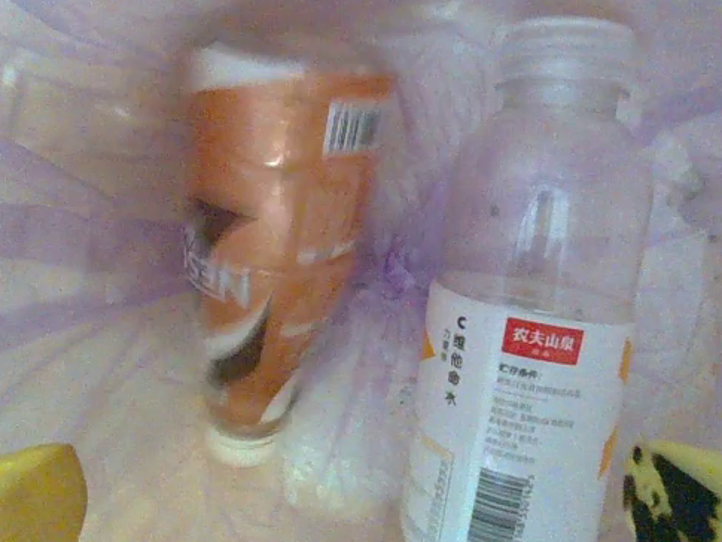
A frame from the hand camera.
sensor-to-spot at pixel (167, 115) distance	0.246m.
depth reading for the spot at pixel (63, 408)	0.285m.
the spot at pixel (721, 517) / the spot at pixel (63, 340) distance	0.278m.
the spot at pixel (97, 227) distance to camera	0.263m.
the spot at pixel (721, 517) distance from viewpoint	0.073m.
